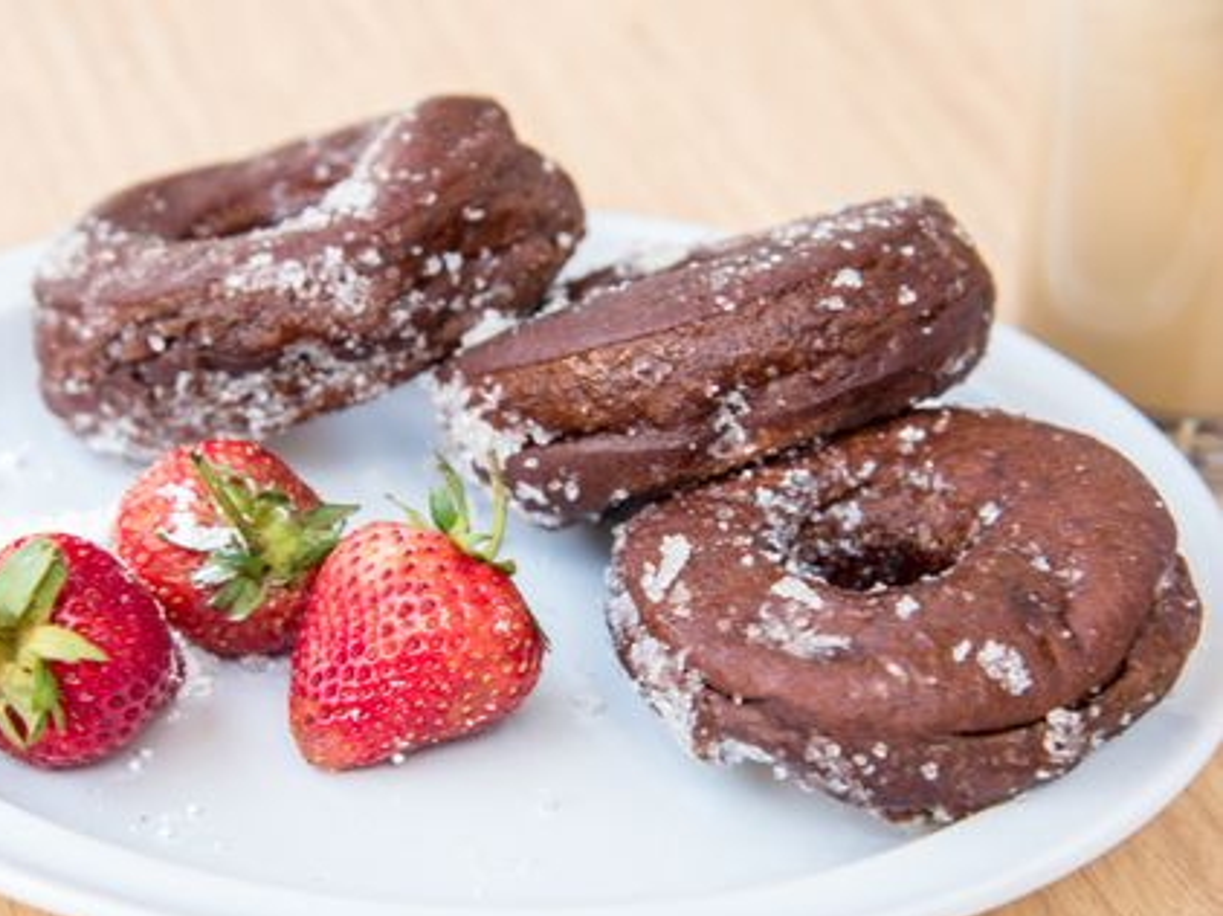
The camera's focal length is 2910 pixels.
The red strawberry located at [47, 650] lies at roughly 36.9 cm from the camera.
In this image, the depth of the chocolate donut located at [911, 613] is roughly 37.7 cm.
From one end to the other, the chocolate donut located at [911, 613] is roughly 7.6 cm.
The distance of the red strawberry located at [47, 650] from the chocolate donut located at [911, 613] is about 11.1 cm.
